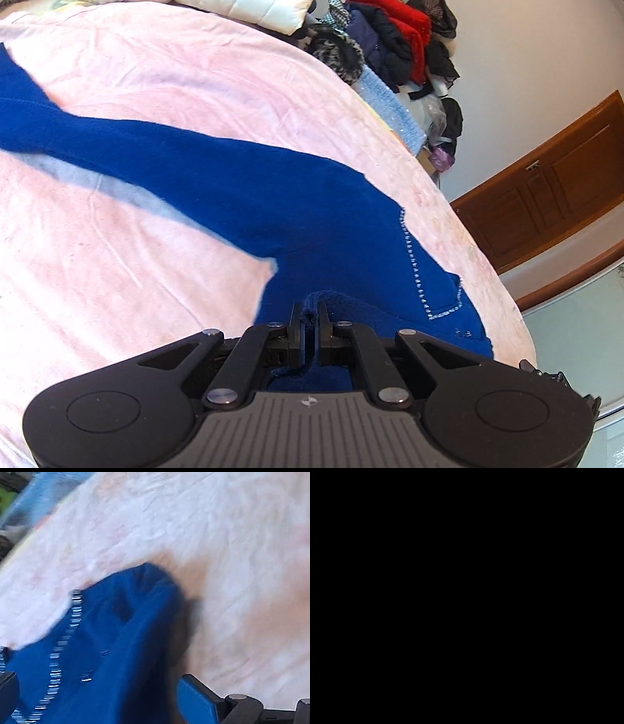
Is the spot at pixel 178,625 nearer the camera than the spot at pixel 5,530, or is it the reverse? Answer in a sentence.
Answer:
It's the spot at pixel 178,625.
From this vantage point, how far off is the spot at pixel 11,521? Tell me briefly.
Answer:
Roughly 84.6 centimetres from the viewpoint.
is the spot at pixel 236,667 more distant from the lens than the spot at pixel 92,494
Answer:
No.
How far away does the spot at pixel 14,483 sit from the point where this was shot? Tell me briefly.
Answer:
227.7 centimetres or so.
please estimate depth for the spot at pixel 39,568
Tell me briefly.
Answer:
46.4 centimetres or so.
